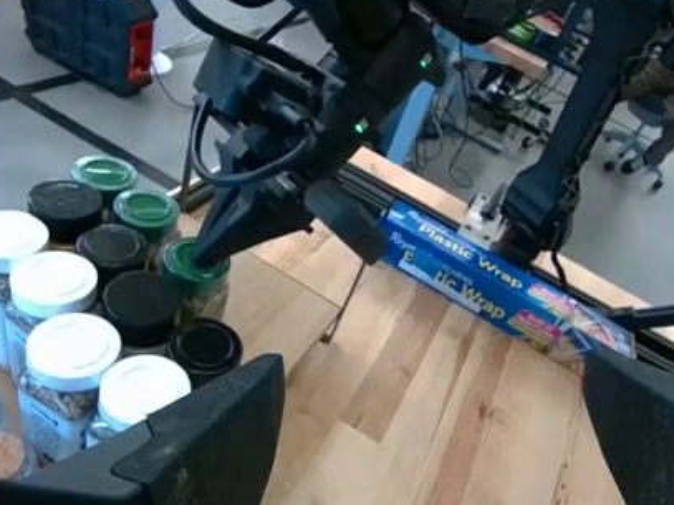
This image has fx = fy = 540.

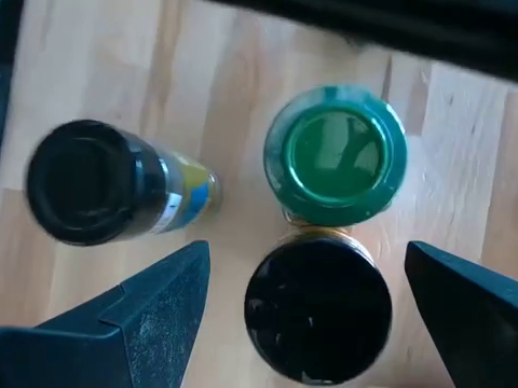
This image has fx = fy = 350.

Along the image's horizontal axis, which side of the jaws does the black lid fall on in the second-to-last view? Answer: Left
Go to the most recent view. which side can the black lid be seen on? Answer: Left
